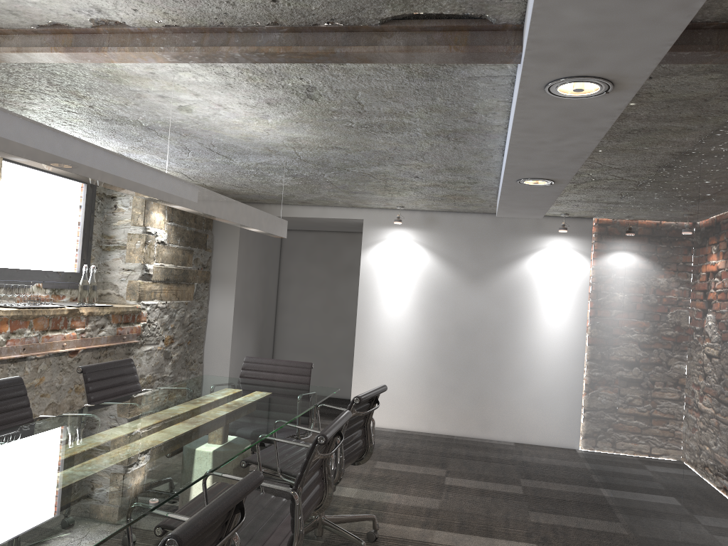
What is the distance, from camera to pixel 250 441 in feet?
8.09

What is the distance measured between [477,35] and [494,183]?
263cm

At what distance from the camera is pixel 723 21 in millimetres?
1759

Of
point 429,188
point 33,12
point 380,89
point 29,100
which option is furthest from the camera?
point 429,188

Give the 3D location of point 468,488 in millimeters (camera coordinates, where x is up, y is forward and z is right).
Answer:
(-1505, 4413, 729)

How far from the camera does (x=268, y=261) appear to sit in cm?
744

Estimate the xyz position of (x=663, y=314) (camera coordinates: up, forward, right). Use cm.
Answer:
(-22, 341, 162)

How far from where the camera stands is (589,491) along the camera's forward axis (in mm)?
4530

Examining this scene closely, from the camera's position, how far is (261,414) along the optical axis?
300 centimetres

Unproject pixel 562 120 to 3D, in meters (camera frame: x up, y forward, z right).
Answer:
(0.57, 2.34, 0.74)

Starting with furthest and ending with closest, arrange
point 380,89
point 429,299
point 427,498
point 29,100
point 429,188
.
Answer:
1. point 429,299
2. point 429,188
3. point 427,498
4. point 29,100
5. point 380,89

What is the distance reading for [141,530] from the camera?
3.29m

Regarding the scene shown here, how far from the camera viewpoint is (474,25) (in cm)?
189

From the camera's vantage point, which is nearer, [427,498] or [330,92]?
[330,92]

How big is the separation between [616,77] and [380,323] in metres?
4.51

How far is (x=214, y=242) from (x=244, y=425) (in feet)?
13.4

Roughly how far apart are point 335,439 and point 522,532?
5.56 ft

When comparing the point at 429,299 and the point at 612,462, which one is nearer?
the point at 612,462

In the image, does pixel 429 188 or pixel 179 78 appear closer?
pixel 179 78

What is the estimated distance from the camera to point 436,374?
609cm

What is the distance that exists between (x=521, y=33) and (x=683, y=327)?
187 centimetres

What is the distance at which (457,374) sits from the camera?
6.05 m

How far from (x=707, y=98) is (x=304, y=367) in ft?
8.89
